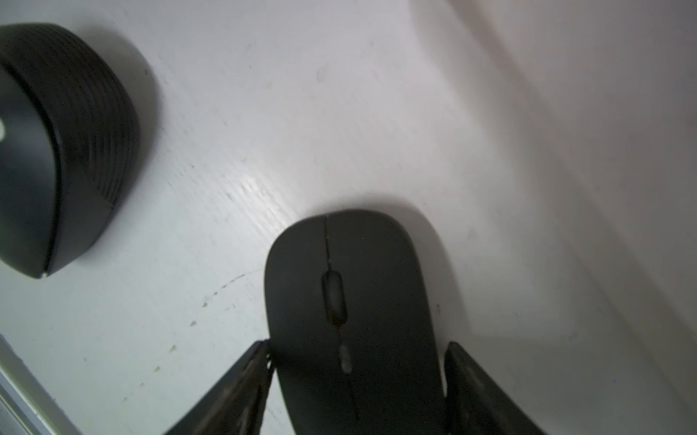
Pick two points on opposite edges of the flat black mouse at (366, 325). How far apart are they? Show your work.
Actual span ≈ 5.9 cm
Edges: (268, 341), (431, 316)
Span in the image = sqrt((431 - 268)^2 + (341 - 316)^2) = 165 px
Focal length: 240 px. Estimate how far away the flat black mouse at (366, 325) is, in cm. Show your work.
Distance from the camera = focal length * actual span / span in the image = 240 * 5.9 / 165 = 8.6 cm
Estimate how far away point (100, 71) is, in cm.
8.4
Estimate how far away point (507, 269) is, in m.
0.09
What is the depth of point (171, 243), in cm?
10.9
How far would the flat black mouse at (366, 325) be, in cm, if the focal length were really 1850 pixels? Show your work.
Distance from the camera = focal length * actual span / span in the image = 1850 * 5.9 / 165 = 66.2 cm
